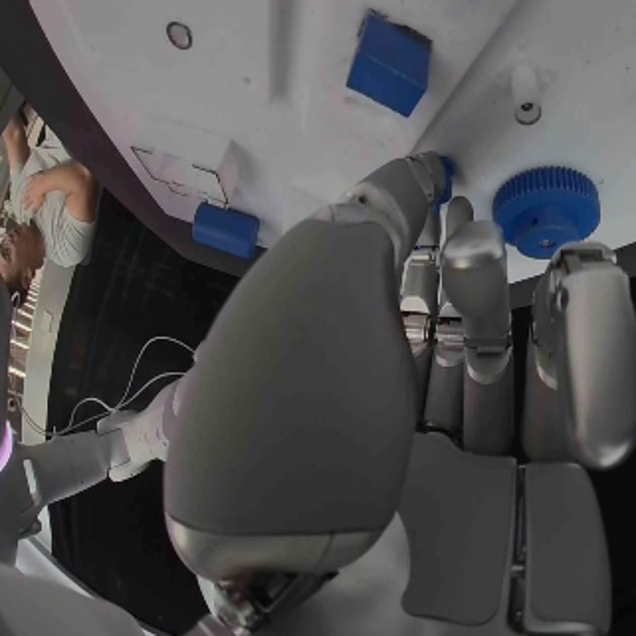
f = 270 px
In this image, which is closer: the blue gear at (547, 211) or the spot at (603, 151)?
the spot at (603, 151)
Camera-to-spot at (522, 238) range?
approximately 11.2 cm
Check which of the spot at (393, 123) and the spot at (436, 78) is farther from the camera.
the spot at (393, 123)
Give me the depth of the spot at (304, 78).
approximately 9.4 cm
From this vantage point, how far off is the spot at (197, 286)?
approximately 117.7 cm
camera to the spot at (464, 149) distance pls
approximately 10.0 cm
